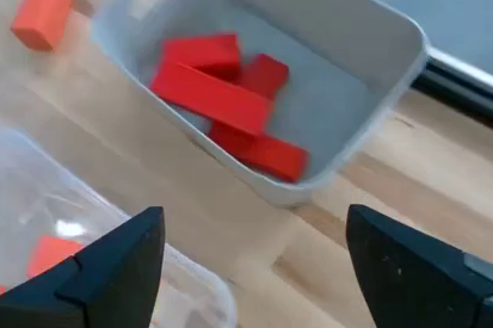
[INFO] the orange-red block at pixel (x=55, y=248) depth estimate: 263 mm.
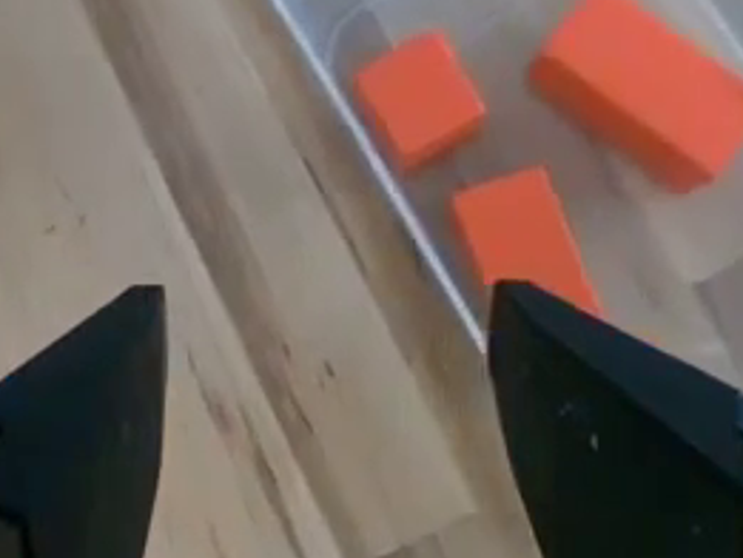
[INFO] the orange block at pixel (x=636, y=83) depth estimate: 266 mm.
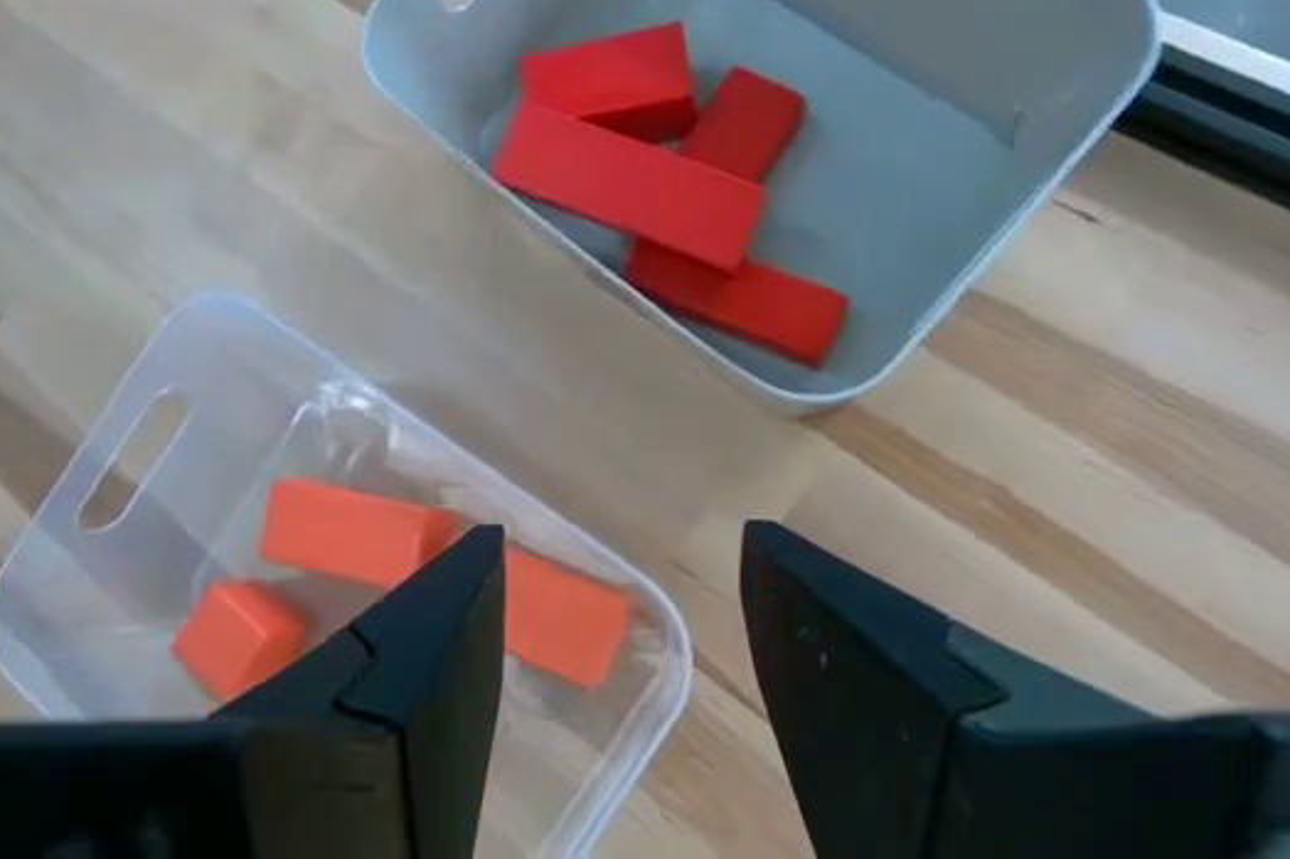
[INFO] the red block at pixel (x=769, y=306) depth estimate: 275 mm.
